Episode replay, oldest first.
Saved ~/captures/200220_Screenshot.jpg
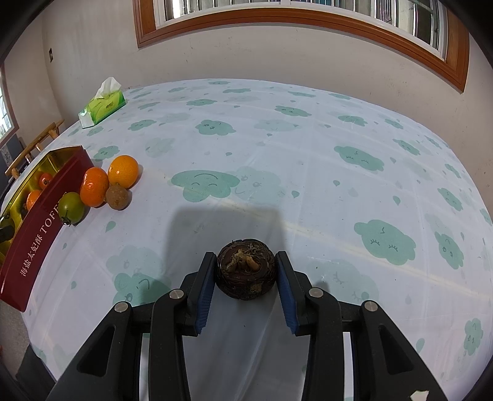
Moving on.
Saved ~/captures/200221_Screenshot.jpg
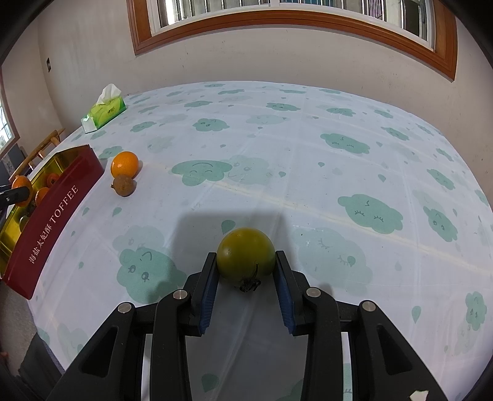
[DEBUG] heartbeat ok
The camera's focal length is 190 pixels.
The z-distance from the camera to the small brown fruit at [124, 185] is 0.17 meters.
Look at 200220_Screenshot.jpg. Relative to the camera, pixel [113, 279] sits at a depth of 0.12 meters.
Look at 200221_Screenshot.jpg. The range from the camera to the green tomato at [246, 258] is 0.10 meters.
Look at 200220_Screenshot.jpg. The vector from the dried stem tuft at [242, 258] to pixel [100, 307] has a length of 0.12 meters.
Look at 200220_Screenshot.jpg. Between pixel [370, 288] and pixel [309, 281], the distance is 0.07 meters.
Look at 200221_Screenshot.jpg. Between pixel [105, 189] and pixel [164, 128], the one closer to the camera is pixel [105, 189].
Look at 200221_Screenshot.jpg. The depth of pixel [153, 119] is 0.34 meters.
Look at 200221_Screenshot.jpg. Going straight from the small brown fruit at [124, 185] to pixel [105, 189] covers 0.06 meters.
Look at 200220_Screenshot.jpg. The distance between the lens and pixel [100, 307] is 0.10 meters.
